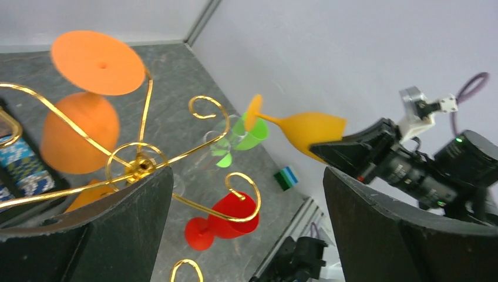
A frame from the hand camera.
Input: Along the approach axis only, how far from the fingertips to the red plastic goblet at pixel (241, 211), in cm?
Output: 13.2 cm
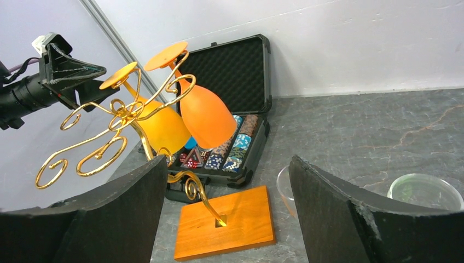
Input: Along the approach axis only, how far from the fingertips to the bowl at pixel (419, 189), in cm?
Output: 3.1 cm
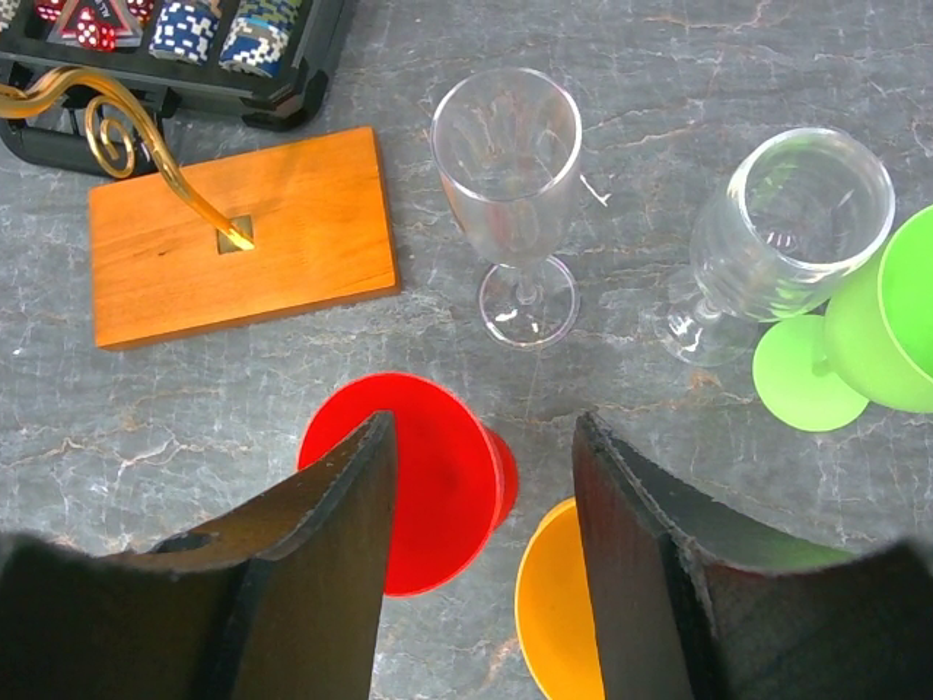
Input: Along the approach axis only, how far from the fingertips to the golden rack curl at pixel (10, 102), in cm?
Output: 14.9 cm
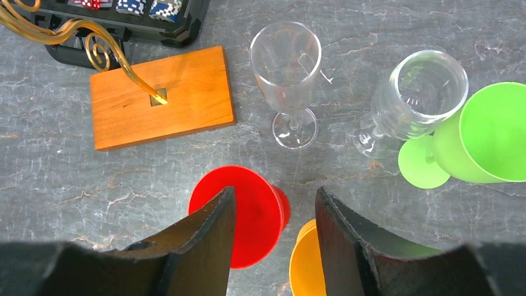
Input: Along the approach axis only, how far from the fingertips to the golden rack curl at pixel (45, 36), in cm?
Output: 14.2 cm
